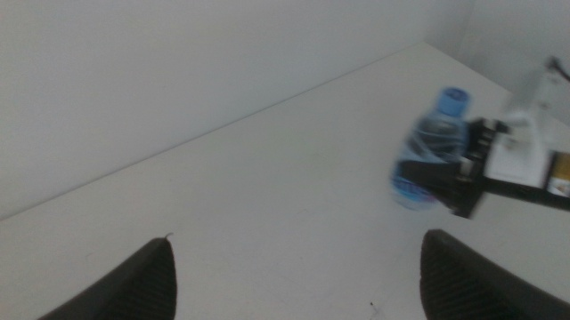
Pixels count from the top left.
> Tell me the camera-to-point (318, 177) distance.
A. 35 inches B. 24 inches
B
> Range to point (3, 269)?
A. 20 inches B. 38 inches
A
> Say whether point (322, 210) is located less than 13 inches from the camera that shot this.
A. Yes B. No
B
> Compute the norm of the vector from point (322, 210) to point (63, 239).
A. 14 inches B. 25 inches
A
